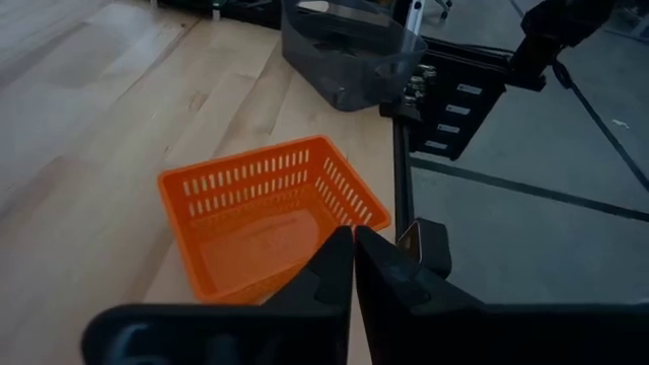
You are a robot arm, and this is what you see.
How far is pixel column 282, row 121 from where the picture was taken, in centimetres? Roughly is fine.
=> 42
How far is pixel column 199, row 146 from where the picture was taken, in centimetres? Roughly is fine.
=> 36
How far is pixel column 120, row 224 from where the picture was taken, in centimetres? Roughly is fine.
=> 29
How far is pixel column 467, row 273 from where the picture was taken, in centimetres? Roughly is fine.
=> 137
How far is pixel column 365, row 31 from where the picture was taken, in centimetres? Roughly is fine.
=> 57
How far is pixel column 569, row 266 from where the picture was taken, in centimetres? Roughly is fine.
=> 150
